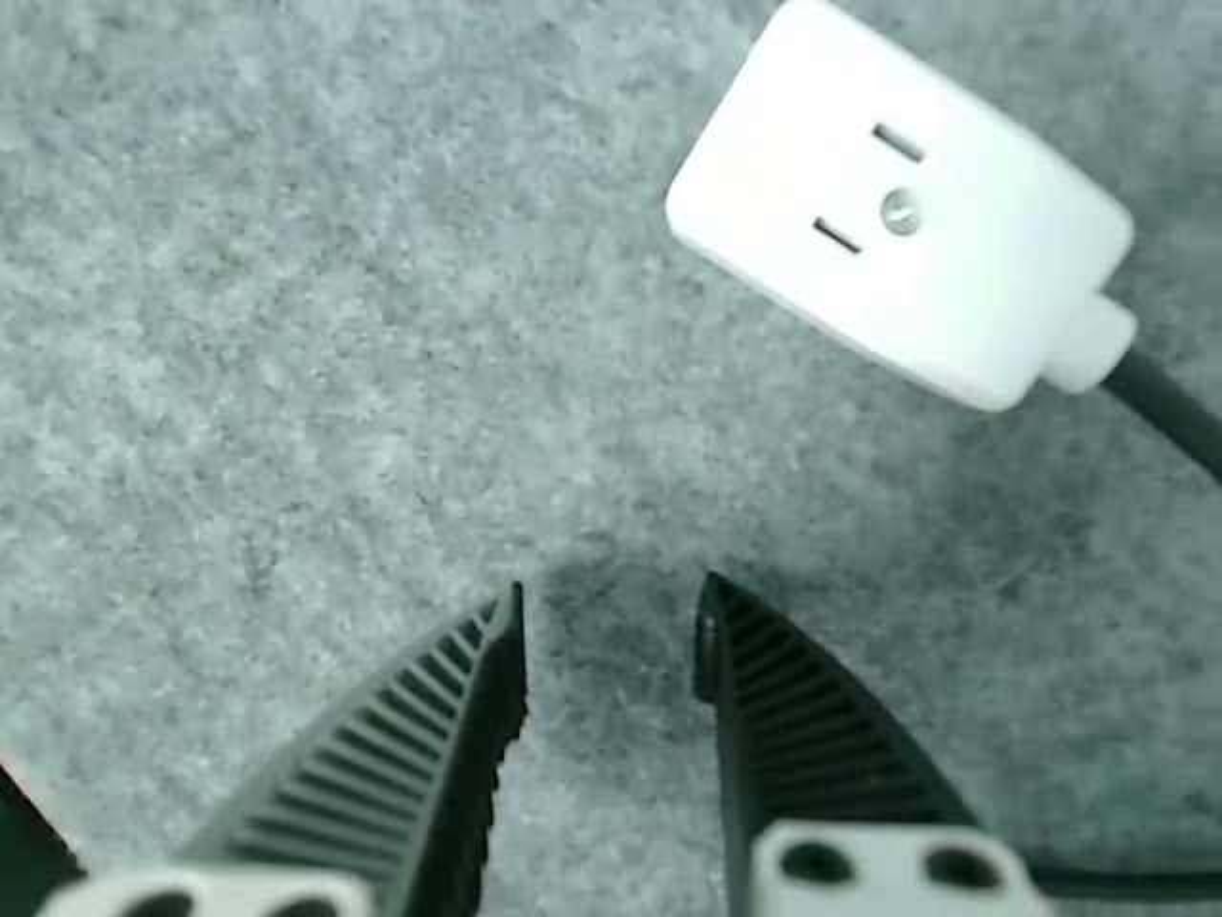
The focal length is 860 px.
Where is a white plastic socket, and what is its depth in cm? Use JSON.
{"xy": [881, 201], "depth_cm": 9.5}
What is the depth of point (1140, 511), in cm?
11.9
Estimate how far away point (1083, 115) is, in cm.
11.0
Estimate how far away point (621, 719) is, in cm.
12.8
